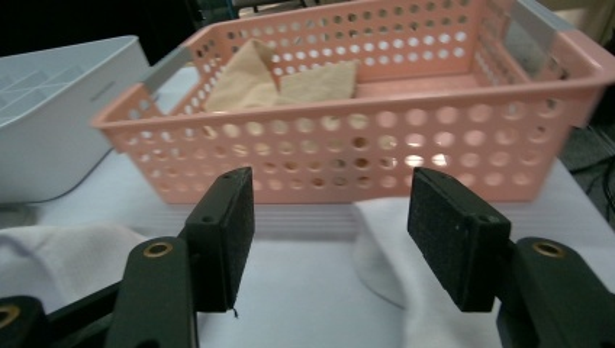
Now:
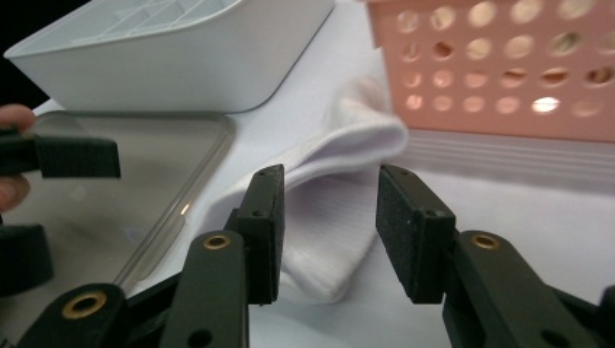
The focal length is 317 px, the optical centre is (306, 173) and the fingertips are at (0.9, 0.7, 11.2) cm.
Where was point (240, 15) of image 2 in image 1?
[31, 123]
